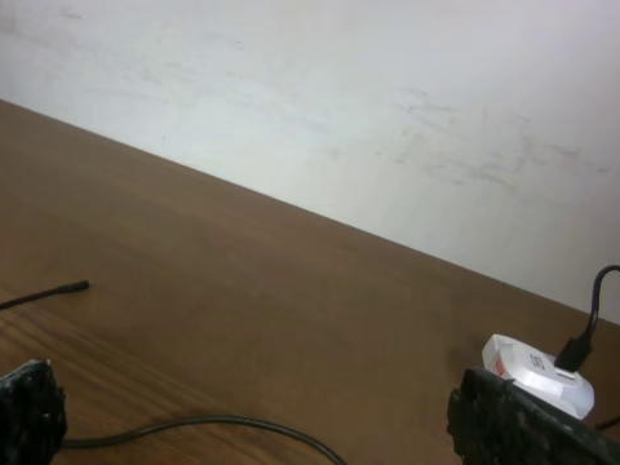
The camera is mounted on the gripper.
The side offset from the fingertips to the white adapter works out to 8.0 inches to the right.
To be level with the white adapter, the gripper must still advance 7.5 inches.
